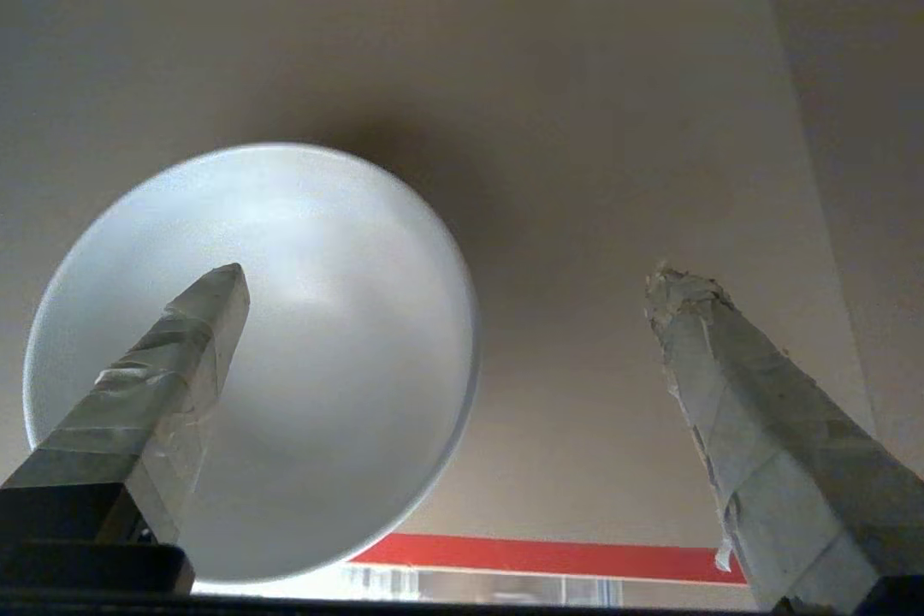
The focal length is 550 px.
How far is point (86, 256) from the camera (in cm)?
15.2
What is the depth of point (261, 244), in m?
0.188
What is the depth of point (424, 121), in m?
0.236
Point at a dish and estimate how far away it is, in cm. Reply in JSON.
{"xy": [303, 341], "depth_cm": 18.9}
